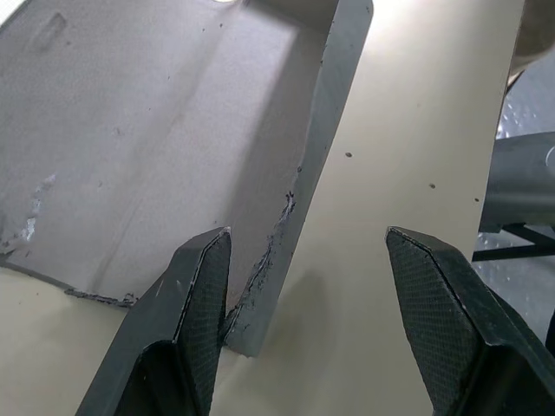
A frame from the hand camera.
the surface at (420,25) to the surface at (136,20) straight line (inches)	6
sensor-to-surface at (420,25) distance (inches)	7
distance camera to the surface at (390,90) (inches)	6
